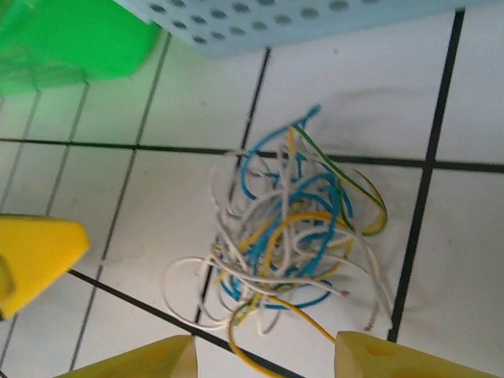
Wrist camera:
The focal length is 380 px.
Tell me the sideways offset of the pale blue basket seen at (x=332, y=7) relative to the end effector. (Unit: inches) 1.2 in right
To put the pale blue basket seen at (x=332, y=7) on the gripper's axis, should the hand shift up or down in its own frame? up
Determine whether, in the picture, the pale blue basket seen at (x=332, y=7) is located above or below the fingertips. above
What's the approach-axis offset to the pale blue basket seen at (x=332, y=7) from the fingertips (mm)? ~124 mm
